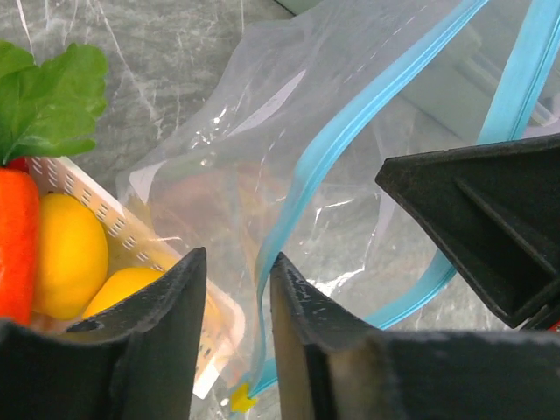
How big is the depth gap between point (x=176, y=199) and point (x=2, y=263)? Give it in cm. 14.7
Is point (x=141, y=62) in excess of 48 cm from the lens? no
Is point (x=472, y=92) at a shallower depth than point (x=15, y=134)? no
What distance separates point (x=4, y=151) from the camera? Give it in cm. 21.0
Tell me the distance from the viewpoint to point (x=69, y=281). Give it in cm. 24.1
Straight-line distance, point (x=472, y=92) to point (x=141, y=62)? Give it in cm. 39.4
